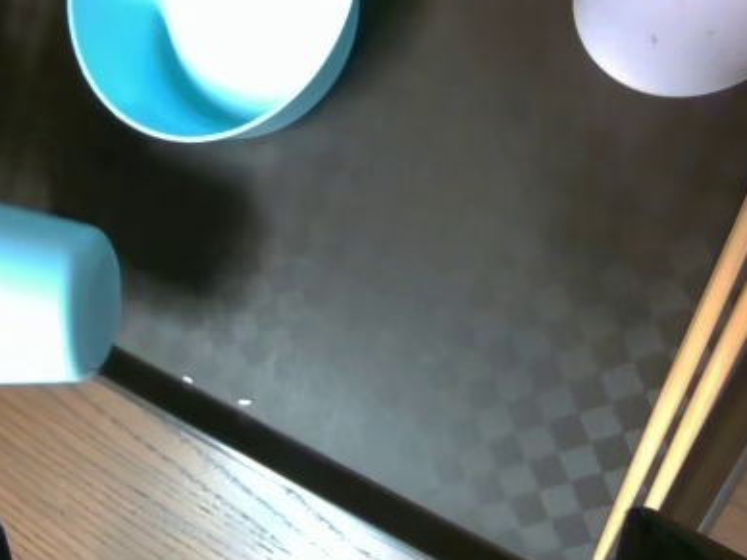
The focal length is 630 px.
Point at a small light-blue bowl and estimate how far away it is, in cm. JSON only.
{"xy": [212, 66], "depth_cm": 27.7}
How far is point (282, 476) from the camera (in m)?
0.277
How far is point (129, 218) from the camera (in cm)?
29.9
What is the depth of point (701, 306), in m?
0.223
